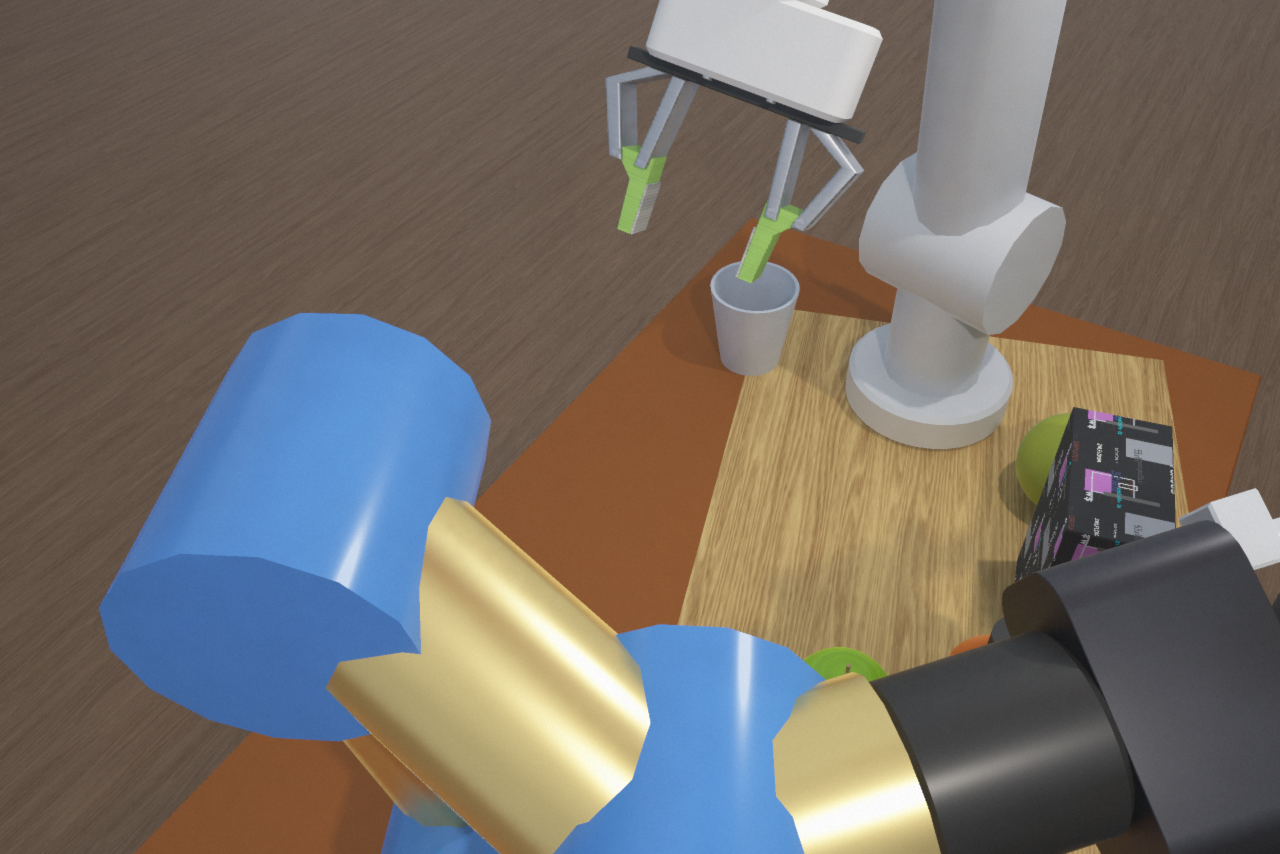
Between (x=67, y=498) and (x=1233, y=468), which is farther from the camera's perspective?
(x=67, y=498)

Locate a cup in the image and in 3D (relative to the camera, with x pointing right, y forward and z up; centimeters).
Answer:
(753, 331), at (9.6, 88.8, 8.1)

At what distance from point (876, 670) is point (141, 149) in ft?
10.201

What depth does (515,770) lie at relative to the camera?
30.2cm

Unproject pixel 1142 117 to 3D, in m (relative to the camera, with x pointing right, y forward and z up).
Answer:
(1.511, 3.158, 0.930)

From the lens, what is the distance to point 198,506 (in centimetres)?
29.6

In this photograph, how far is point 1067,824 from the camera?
307 millimetres

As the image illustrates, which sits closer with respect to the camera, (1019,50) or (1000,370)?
(1019,50)

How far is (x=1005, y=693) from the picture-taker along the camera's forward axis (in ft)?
1.036

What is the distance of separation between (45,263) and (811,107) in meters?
2.732

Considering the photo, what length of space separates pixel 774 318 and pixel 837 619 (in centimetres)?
26.6

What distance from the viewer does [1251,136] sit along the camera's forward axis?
3.065m

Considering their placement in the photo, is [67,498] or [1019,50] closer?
[1019,50]

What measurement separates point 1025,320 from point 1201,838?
74.5 centimetres

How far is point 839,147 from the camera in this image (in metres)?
0.510

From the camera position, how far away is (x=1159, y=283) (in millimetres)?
2558

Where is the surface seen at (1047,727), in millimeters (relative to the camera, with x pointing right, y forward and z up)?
(119, 308, -88)

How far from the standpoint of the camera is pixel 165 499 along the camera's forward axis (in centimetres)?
30.9
